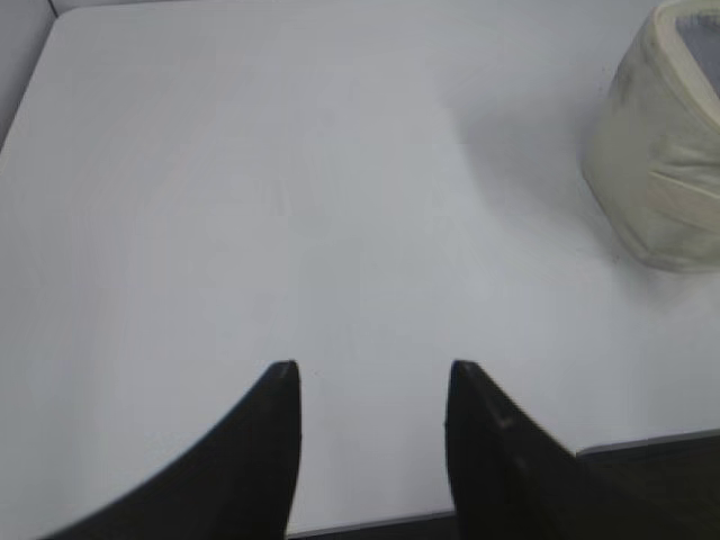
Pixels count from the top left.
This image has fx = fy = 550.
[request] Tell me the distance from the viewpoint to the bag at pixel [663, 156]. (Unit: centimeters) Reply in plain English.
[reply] The bag at pixel [663, 156] sits 35.2 cm from the camera.
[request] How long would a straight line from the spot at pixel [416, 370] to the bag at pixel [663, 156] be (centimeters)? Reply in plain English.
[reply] The spot at pixel [416, 370] and the bag at pixel [663, 156] sit about 20.9 cm from each other.
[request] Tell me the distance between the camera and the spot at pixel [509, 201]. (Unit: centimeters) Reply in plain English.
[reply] From the look of it, the spot at pixel [509, 201] is 46.7 cm from the camera.
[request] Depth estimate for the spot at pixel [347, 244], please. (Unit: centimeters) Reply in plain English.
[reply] Looking through the camera, the spot at pixel [347, 244] is about 44.1 cm away.
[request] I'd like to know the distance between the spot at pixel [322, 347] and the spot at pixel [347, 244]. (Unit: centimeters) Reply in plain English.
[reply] The estimated distance from the spot at pixel [347, 244] to the spot at pixel [322, 347] is 9.2 cm.
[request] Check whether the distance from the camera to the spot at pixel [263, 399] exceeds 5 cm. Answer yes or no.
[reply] Yes.
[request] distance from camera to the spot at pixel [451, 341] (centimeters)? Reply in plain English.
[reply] From where the picture was taken, the spot at pixel [451, 341] is about 38.9 cm away.
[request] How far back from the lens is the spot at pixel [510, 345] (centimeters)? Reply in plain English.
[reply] In camera coordinates, the spot at pixel [510, 345] has a depth of 38.7 cm.
